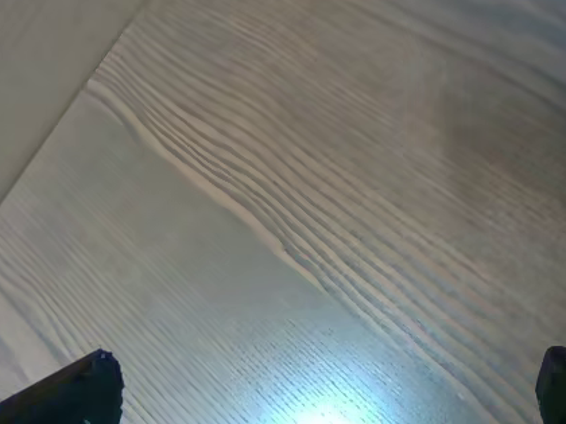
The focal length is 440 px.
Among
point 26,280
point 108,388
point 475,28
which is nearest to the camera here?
point 108,388

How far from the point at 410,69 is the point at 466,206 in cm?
11.3

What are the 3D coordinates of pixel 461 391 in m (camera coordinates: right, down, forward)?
(0.118, 0.118, 0.277)

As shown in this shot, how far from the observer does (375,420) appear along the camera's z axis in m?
0.29

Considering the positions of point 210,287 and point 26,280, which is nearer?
point 210,287

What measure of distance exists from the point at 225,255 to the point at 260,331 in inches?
2.61

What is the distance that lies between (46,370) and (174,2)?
0.35m

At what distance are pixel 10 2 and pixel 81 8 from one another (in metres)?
0.05

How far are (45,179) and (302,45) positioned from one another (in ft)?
0.89

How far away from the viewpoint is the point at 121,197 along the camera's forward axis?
0.40m

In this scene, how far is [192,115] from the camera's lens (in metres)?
0.39

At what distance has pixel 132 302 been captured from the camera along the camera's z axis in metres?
0.37

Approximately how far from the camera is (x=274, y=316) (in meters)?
0.33

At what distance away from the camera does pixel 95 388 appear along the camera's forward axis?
88 millimetres

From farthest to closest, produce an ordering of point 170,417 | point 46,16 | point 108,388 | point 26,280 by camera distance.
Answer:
1. point 26,280
2. point 46,16
3. point 170,417
4. point 108,388

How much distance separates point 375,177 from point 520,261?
0.379 feet

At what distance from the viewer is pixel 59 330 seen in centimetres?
39.5

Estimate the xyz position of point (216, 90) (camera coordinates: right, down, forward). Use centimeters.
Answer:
(-5.6, -10.4, 38.1)

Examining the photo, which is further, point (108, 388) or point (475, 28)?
point (475, 28)

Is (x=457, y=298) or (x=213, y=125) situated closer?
(x=457, y=298)

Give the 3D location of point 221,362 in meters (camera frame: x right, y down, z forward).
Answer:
(-0.046, 0.115, 0.338)

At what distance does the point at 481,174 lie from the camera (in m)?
0.29

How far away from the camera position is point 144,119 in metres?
0.40
